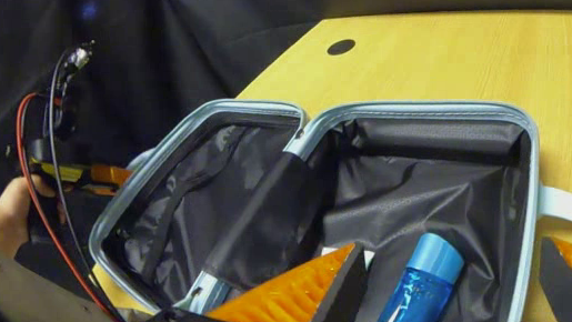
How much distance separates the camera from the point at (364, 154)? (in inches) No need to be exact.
15 inches.

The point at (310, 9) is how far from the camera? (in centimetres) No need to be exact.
70 centimetres.

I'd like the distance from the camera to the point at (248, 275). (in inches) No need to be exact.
11 inches.

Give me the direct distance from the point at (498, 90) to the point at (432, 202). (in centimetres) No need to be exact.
21 centimetres.

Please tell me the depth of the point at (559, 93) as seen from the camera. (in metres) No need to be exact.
0.32 metres.

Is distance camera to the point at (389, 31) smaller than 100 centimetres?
Yes.

